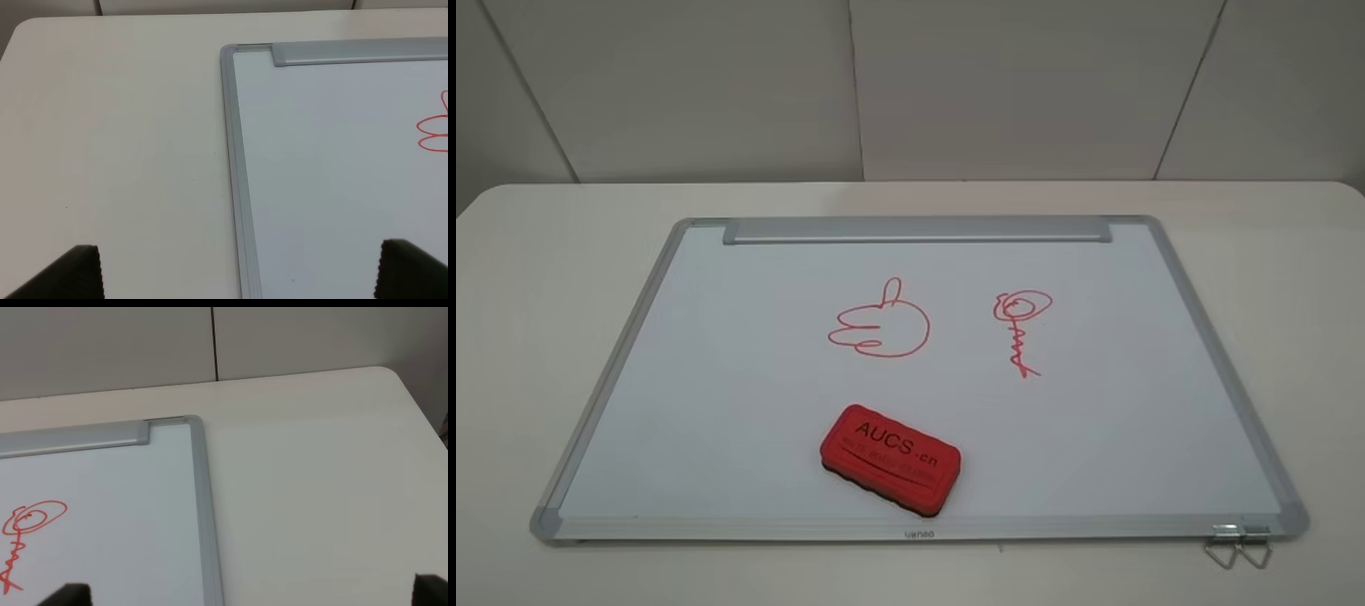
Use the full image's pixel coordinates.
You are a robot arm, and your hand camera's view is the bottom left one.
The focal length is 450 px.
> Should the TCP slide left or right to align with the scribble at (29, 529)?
left
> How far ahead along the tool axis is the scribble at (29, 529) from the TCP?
32.5 cm
